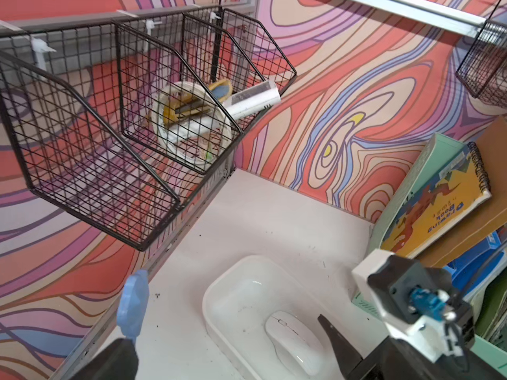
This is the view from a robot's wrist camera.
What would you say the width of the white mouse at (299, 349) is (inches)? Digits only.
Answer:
2.7
